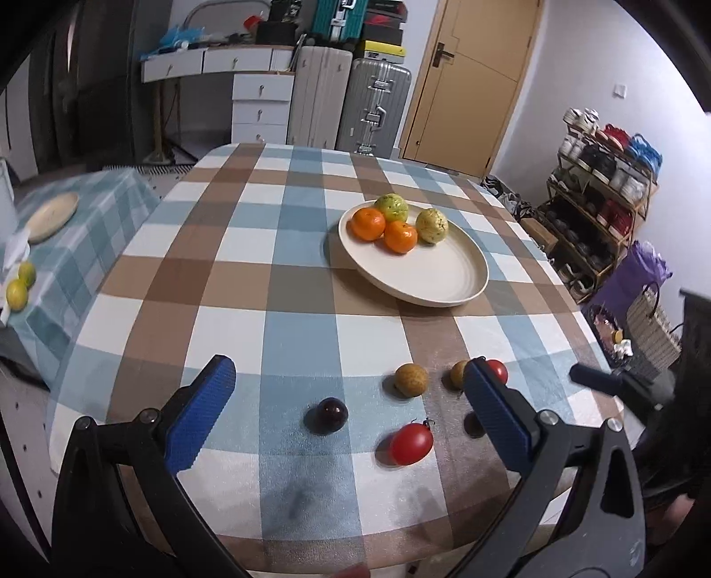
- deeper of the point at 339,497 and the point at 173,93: point at 173,93
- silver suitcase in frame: yes
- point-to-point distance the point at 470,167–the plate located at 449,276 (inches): 109.7
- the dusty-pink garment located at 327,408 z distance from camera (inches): not found
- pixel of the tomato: 411,443
